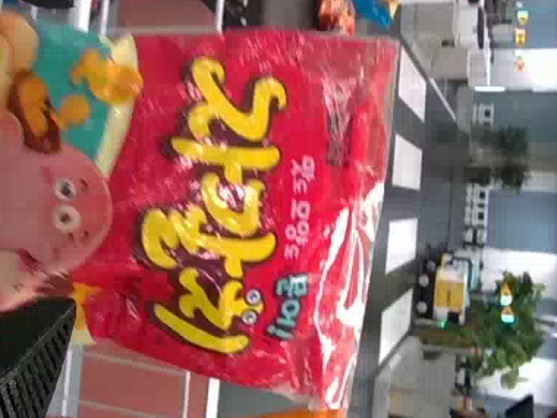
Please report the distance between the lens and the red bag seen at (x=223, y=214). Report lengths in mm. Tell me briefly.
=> The estimated depth of the red bag seen at (x=223, y=214) from the camera is 243 mm.
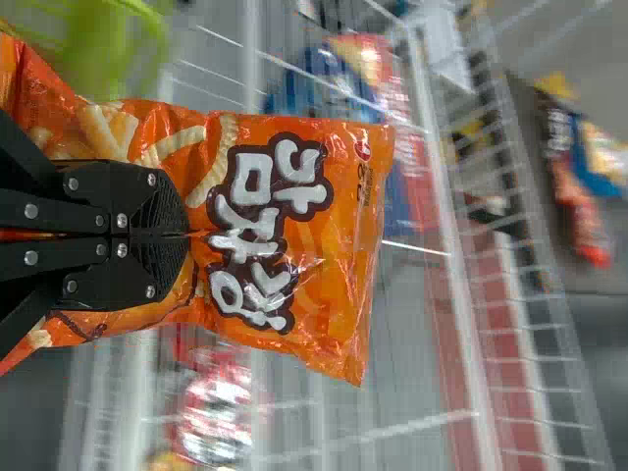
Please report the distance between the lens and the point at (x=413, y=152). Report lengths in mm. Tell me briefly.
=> The estimated depth of the point at (x=413, y=152) from the camera is 477 mm.
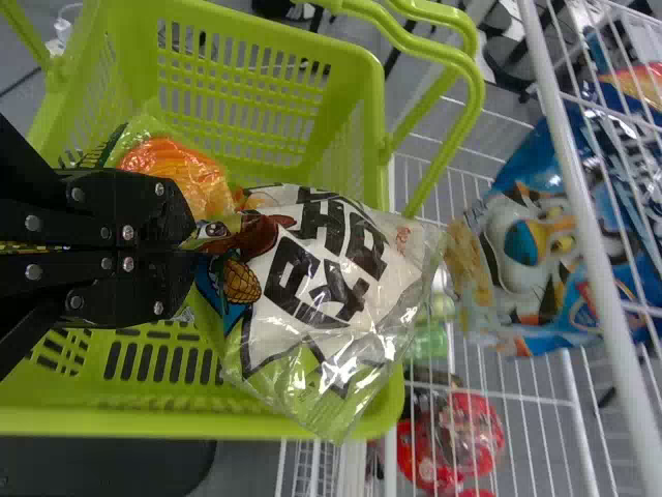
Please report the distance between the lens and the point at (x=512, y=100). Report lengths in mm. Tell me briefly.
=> The estimated depth of the point at (x=512, y=100) from the camera is 2034 mm.
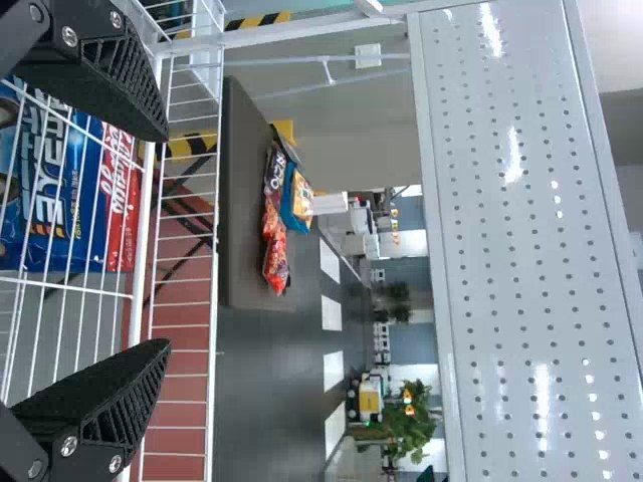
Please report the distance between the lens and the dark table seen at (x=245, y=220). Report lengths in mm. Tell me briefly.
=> The estimated depth of the dark table seen at (x=245, y=220) from the camera is 1342 mm.
